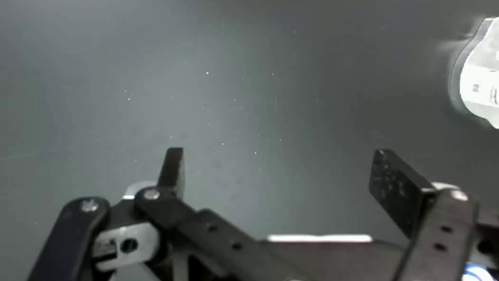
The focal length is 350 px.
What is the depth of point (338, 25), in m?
0.530
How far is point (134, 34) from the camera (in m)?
0.489
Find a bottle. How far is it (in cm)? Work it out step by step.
Pixel: (484, 86)
Opposite edges: (487, 105), (492, 69)
Apparent size = √((492 - 487)² + (105 - 69)²) = 36 px
Real size ≈ 5.7 cm
Depth = focal length × real size / apparent size = 350 × 5.7 / 36 = 55.4 cm
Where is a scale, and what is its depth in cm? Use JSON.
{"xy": [497, 49], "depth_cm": 56.1}
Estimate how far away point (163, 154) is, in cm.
54.1
